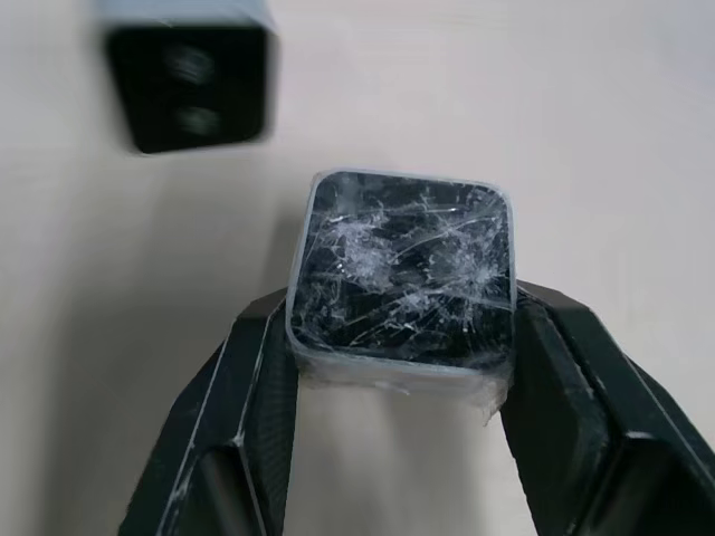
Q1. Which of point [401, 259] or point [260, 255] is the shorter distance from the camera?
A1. point [401, 259]

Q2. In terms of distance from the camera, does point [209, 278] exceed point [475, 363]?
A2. yes

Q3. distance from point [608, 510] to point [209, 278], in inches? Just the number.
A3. 3.9

